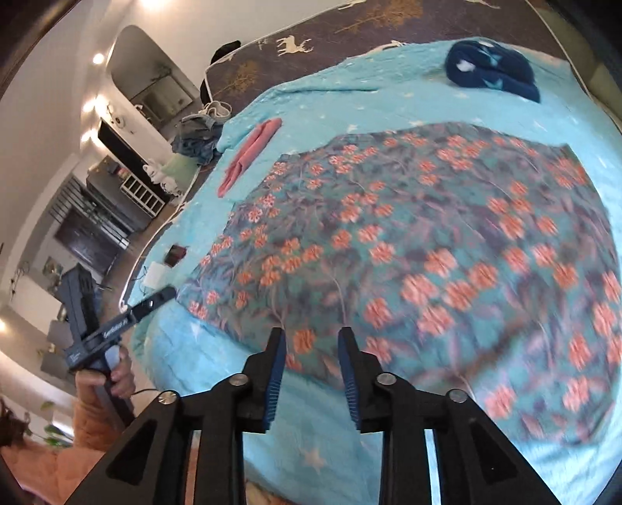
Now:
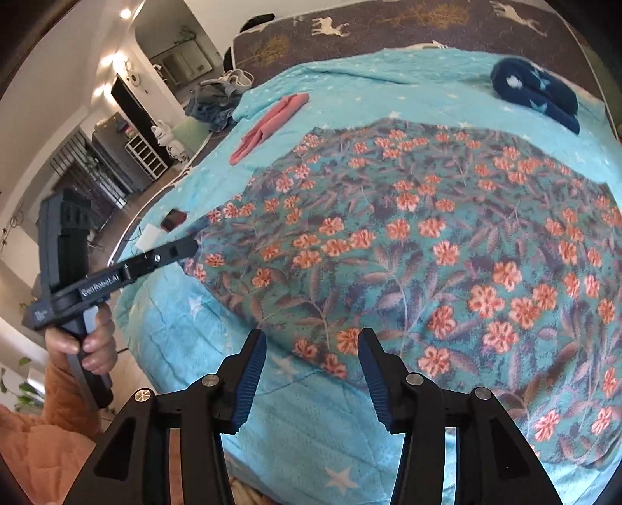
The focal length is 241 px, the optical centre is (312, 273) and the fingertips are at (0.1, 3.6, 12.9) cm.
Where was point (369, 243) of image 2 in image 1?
[317, 256]
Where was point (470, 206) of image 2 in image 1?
[406, 207]
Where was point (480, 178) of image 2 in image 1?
[423, 174]
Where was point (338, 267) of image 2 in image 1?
[290, 280]
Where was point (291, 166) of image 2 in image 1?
[261, 196]
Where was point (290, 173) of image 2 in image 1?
[260, 204]
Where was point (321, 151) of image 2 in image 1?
[286, 178]
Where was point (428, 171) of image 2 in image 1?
[374, 179]
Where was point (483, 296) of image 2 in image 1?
[416, 285]
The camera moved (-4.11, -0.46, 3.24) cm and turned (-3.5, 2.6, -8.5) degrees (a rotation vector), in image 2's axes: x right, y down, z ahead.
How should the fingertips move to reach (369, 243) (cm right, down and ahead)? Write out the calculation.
Match in image 1: (317, 256)
Lens distortion: small
Without the rotation = (317, 256) rotated by (3.5, -2.6, 8.5) degrees = (310, 241)
Shift in x = 310 - 369 = -59 px
Pixels from centre = 310 - 312 = -2 px
Depth = (focal length * move right - pixels from centre * move ahead) / shift = (241 * (-4.11) - (-2) * 3.24) / (-59) = (-990.51 - (-6.48)) / (-59) = -984.03 / (-59) = 16.7 cm
Right of the camera = (x - centre x) * depth / focal length = (369 - 312) * 16.7 / 241 = 3.9 cm
Down from the camera = (y - centre y) * depth / focal length = (243 - 273) * 16.7 / 241 = -2.1 cm
From the fingertips = (right, down, depth) - fingertips = (3.9, -2.1, 16.7) - (0.1, 3.6, 12.9) = (3.8, -5.7, 3.8) cm
Is that point where the fingertips would close? no
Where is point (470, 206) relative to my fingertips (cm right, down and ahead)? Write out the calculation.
Match in image 1: (406, 207)
Lens distortion: too large to triangulate
Depth by eye ≈ 14.9 cm
Right of the camera ≈ 11.9 cm
Down from the camera ≈ -5.1 cm
From the fingertips = (right, down, depth) - fingertips = (11.9, -5.1, 14.9) - (0.1, 3.6, 12.9) = (11.8, -8.7, 2.0) cm
Is that point where the fingertips would close? no
